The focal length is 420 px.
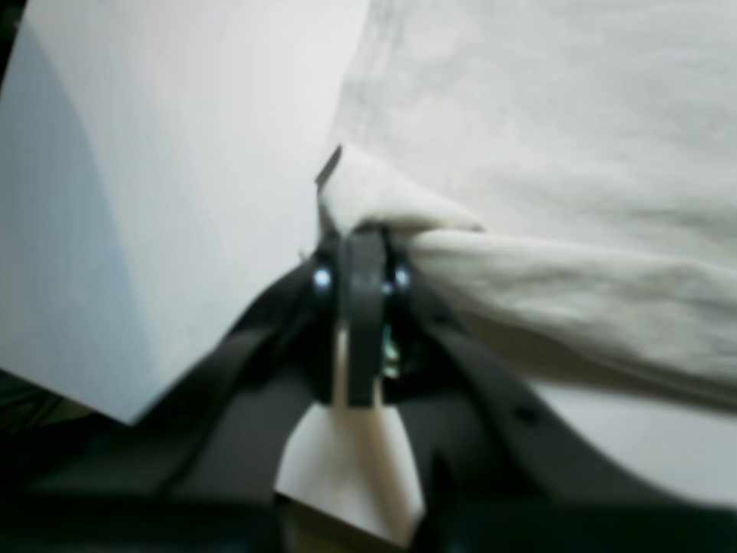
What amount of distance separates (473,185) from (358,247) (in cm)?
9.8

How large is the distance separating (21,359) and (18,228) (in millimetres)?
81

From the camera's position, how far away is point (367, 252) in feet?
0.345

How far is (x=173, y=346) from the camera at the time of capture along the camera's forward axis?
22.0 cm

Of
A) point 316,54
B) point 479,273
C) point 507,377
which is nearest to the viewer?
point 507,377

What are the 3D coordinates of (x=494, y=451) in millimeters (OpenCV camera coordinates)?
(18, 25, 61)

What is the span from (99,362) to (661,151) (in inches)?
11.63

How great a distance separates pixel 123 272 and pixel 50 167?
0.087m

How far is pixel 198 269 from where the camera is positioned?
0.219 meters

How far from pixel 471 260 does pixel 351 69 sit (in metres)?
0.116

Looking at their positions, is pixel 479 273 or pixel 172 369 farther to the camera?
pixel 172 369

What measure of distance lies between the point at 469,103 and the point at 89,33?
0.231 m

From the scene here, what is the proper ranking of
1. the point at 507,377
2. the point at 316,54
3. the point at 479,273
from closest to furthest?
the point at 507,377, the point at 479,273, the point at 316,54

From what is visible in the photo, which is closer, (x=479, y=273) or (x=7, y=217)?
(x=479, y=273)

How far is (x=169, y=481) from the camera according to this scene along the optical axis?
0.049 m

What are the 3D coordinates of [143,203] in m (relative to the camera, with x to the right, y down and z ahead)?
(-0.126, -0.041, 0.229)

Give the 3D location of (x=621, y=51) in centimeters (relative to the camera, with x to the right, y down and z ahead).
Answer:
(10.5, -9.4, 17.8)

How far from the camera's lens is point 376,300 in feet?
0.318

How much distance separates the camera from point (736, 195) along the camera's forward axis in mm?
167

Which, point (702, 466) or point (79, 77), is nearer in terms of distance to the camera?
point (702, 466)

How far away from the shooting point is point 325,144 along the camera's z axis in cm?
20.5

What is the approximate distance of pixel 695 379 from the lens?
0.159m

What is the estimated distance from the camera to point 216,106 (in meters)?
0.221
